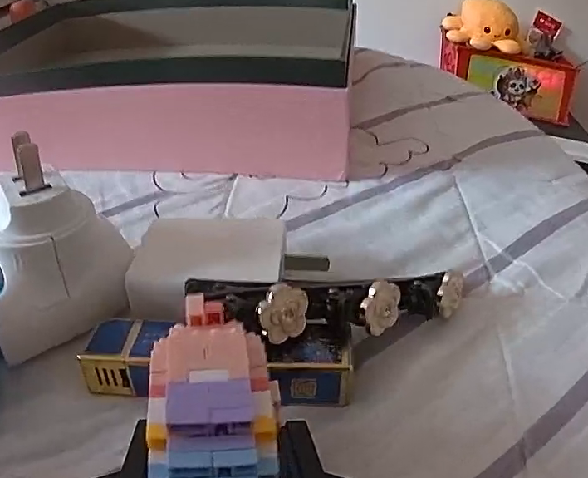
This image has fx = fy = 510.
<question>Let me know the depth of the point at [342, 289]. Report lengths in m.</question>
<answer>0.150m</answer>
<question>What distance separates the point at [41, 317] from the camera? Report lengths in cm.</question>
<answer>14.4cm</answer>
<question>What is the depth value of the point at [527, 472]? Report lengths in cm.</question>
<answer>11.9cm</answer>
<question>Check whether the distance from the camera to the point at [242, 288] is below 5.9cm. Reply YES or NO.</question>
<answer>NO</answer>
